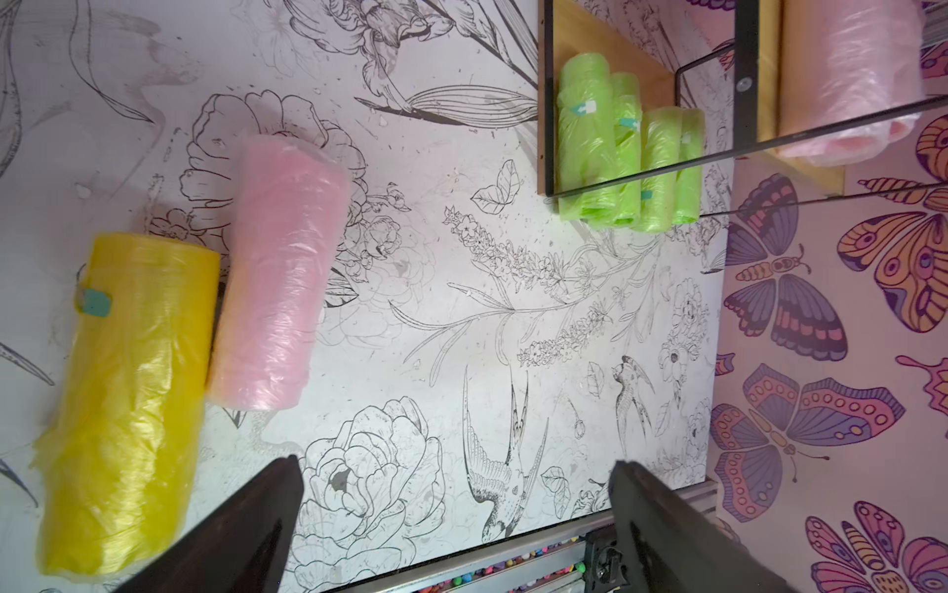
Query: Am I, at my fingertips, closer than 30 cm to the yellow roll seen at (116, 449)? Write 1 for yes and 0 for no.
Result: 1
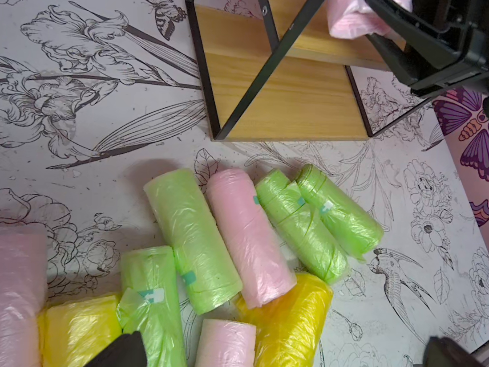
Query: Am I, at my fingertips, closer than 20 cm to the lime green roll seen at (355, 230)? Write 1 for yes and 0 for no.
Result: 0
